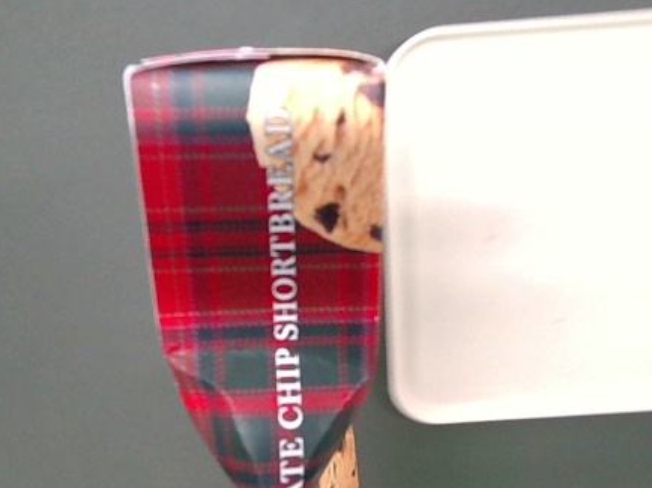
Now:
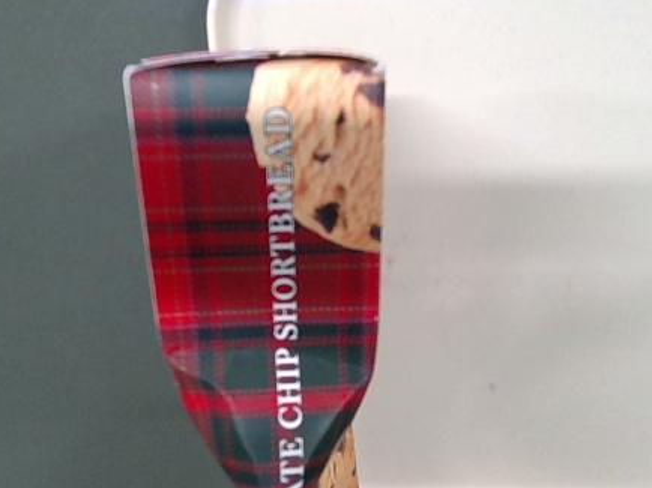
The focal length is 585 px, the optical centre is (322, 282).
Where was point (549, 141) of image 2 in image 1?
[618, 138]
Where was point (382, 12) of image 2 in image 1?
[506, 65]
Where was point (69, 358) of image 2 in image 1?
hidden
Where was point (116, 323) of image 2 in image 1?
hidden
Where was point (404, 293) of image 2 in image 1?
[525, 252]
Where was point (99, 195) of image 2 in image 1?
hidden
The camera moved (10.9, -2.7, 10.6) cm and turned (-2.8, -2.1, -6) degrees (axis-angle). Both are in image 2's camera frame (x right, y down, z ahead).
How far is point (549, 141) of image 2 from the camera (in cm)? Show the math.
Same point in image 1: (618, 138)
Lens distortion: small
With the camera's turn undone = (618, 138) rotated by (2.8, 2.1, 6) degrees = (665, 138)
Shift in x = 665 - 549 = 116 px
Pixels from centre = 665 - 322 = 343 px
Depth = (focal length * move right - pixels from centre * move ahead) / shift = (585 * 10.9 - 343 * 10.6) / 116 = (6376.5 - 3635.8) / 116 = 2740.7 / 116 = 23.6 cm
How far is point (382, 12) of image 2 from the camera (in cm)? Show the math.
Same point in image 1: (506, 65)
Lens distortion: small
With the camera's turn undone = (506, 65) rotated by (2.8, 2.1, 6) degrees = (558, 51)
Shift in x = 558 - 382 = 176 px
Pixels from centre = 558 - 322 = 236 px
Depth = (focal length * move right - pixels from centre * move ahead) / shift = (585 * 10.9 - 236 * 10.6) / 176 = (6376.5 - 2501.6) / 176 = 3874.9 / 176 = 22.0 cm
